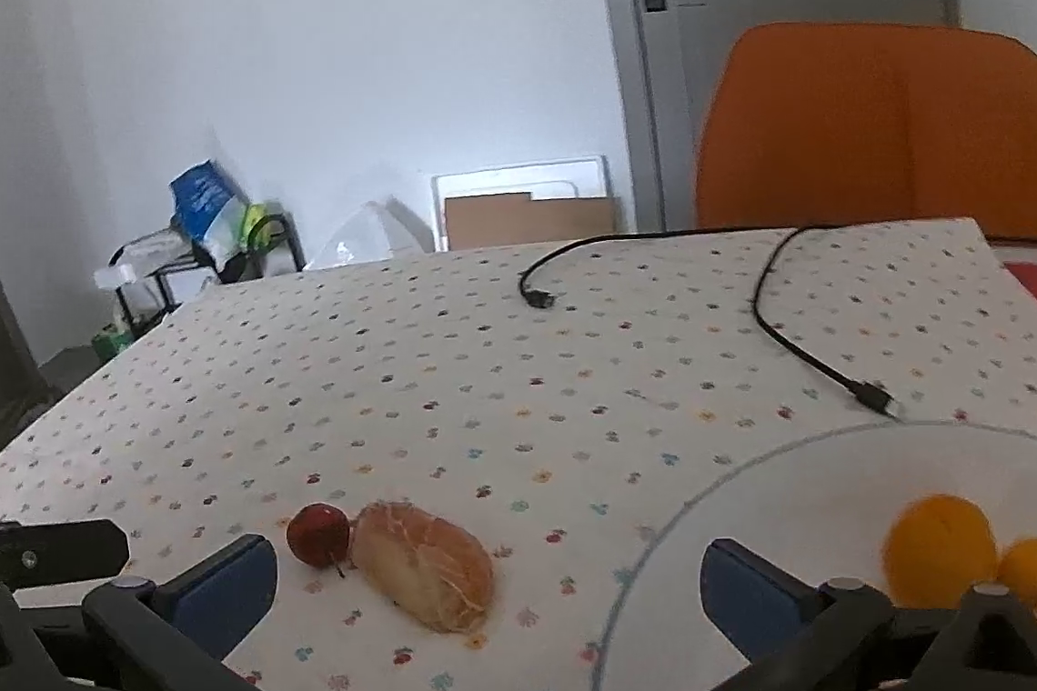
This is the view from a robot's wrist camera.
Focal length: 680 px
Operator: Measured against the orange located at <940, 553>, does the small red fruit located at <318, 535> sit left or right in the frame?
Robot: Left.
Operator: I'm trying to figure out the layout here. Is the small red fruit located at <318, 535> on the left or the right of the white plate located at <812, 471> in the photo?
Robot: Left.
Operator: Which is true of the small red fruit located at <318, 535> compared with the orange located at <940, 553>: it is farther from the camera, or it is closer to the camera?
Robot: Farther.
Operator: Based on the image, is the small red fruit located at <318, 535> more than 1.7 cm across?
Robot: Yes.
